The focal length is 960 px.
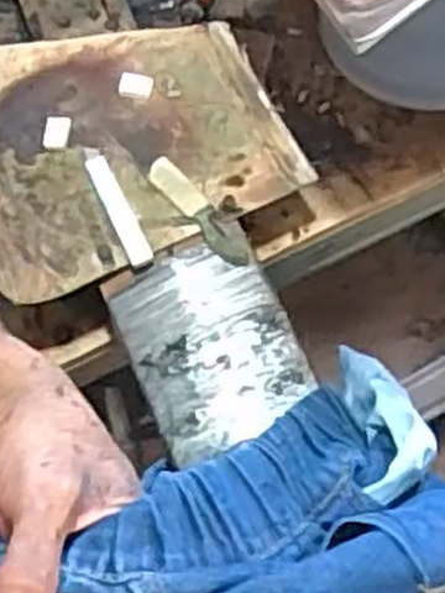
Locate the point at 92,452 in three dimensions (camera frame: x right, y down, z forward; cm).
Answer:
(-5.2, 6.1, 39.1)

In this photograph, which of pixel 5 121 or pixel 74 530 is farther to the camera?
pixel 5 121

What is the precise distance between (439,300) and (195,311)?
3.114 ft

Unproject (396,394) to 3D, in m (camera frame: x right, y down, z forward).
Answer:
(0.097, 0.054, 0.542)

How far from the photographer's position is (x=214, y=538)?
40.4 cm

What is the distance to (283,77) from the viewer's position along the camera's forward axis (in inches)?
28.16

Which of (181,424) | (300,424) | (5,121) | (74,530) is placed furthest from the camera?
(5,121)

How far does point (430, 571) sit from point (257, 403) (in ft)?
0.552

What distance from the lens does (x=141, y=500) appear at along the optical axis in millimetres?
388

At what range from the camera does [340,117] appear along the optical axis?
0.696 meters

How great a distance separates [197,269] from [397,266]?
3.050 ft

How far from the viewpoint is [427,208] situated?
72.4 centimetres

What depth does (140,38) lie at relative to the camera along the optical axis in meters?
0.657

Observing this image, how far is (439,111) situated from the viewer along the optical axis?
0.690 m

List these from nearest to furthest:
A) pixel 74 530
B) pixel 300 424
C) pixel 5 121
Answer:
1. pixel 74 530
2. pixel 300 424
3. pixel 5 121

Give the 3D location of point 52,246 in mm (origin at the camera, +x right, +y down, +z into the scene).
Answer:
(-106, -32, 602)

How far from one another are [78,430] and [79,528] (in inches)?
1.49

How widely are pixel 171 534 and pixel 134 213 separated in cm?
26.3

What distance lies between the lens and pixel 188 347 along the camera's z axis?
57.6 centimetres

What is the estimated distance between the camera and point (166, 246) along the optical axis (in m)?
0.598

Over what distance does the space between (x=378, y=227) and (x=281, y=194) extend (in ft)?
0.416
